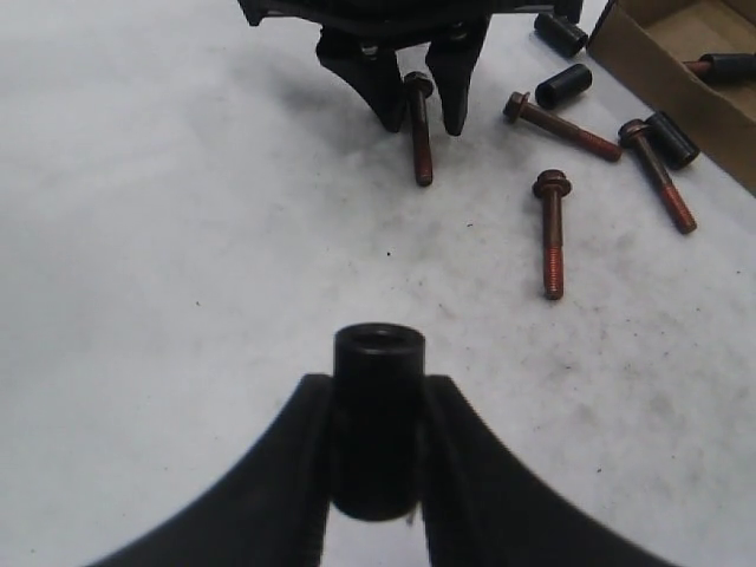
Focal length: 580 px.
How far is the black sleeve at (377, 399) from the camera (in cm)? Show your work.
True size ≈ 3.6 cm
Edge pixels: (376, 521), (379, 323)
Size in pixels = √((379 - 376)² + (521 - 323)²) = 198 px
Distance = focal length × true size / size in pixels = 580 × 3.6 / 198 = 10.5 cm
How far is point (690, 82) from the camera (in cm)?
35.0
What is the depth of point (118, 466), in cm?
23.0
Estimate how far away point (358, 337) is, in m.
0.111
